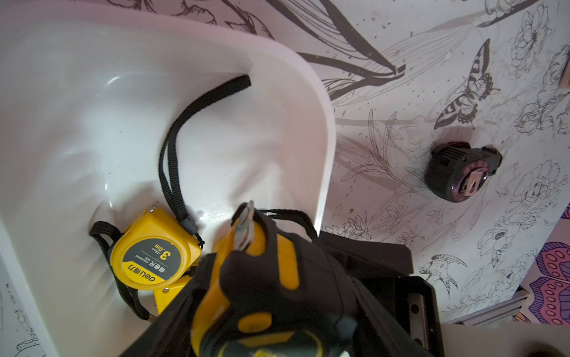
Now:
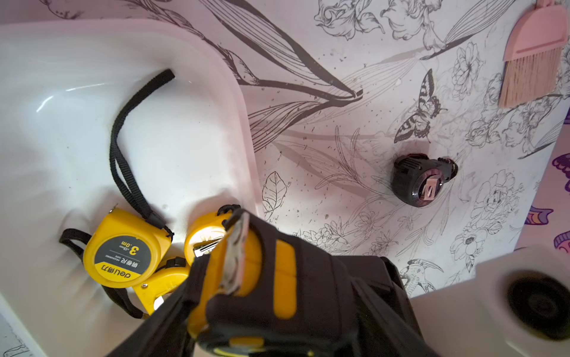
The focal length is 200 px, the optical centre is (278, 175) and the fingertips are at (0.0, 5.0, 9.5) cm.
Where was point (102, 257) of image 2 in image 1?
[132, 256]
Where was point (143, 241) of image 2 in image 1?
[176, 247]
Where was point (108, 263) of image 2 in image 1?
[136, 263]
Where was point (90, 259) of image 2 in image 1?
[119, 257]
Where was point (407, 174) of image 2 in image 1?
[447, 165]
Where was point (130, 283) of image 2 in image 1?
[152, 287]
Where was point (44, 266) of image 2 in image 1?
[69, 257]
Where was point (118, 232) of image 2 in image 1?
[154, 235]
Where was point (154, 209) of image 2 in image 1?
[190, 213]
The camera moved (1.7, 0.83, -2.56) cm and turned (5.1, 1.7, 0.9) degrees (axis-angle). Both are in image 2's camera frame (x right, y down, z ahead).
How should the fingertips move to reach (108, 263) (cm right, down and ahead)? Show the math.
Same point in image 1: (136, 263)
Lens distortion: small
Without the rotation = (136, 263) rotated by (-5.1, -1.7, -0.9) degrees = (122, 290)
Parallax in y = 290 - 263 = 27 px
Pixels from centre = 290 - 175 = 115 px
Depth = (focal length * move down - pixels from centre * move ahead) / parallax = (200 * 0.83 - 115 * (-2.56)) / 27 = (166 - (-294.4)) / 27 = 460.4 / 27 = 17.1 cm
Right of the camera ~ -14.6 cm
Down from the camera ~ 7.0 cm
Offset = (right, down, depth) - fingertips = (-14.6, 7.0, 17.1) - (0.0, 5.0, 9.5) = (-14.6, 2.0, 7.6) cm
Would the fingertips close on that exact spot? no
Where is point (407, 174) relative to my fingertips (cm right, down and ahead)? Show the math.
Same point in image 1: (447, 165)
Lens distortion: small
Without the rotation = (447, 165) rotated by (-5.1, -1.7, -0.9) degrees = (437, 180)
Parallax in x = 437 - 407 = 30 px
Pixels from centre = 437 - 278 = 159 px
Depth = (focal length * move right - pixels from centre * move ahead) / parallax = (200 * 1.7 - 159 * (-2.56)) / 30 = (340 - (-407.04)) / 30 = 747.04 / 30 = 24.9 cm
Right of the camera = (x - centre x) * depth / focal length = (407 - 278) * 24.9 / 200 = 16.1 cm
Down from the camera = (y - centre y) * depth / focal length = (174 - 175) * 24.9 / 200 = -0.1 cm
Offset = (right, down, depth) - fingertips = (16.1, -0.1, 24.9) - (0.0, 5.0, 9.5) = (16.1, -5.1, 15.4) cm
Would the fingertips close on that exact spot? no
